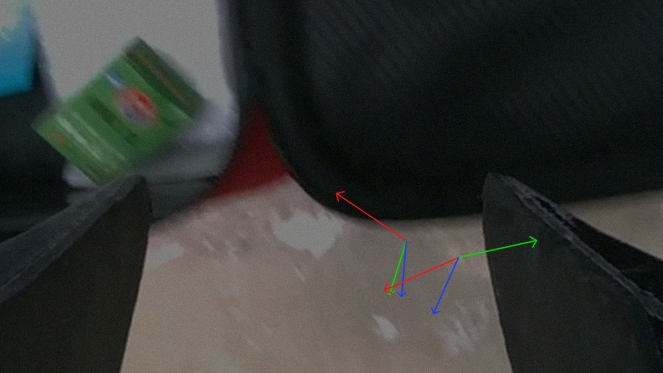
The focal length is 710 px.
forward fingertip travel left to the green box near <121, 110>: 8.1 cm
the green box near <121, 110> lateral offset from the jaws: Left by 7.0 cm
